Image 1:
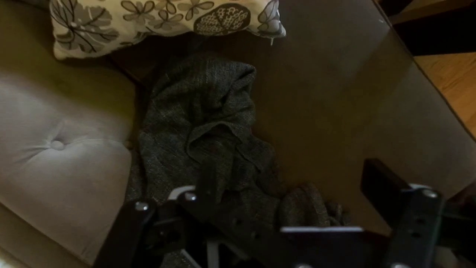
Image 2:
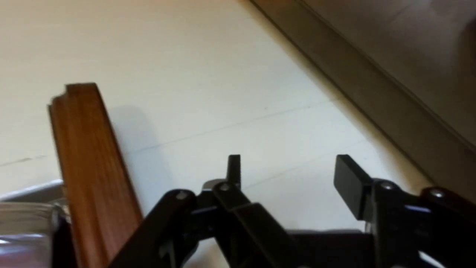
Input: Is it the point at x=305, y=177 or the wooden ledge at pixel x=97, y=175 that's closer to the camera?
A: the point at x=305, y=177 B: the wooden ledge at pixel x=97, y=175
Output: B: the wooden ledge at pixel x=97, y=175
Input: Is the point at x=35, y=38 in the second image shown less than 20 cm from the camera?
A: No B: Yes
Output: A: No
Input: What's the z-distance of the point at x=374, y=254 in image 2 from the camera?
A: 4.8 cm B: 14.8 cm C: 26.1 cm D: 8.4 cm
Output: D: 8.4 cm
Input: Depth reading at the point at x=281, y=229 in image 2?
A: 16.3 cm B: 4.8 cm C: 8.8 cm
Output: C: 8.8 cm
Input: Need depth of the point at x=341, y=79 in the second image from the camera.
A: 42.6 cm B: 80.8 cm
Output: A: 42.6 cm
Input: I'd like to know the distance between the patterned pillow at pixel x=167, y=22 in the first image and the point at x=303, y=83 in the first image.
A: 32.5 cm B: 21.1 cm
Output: A: 32.5 cm
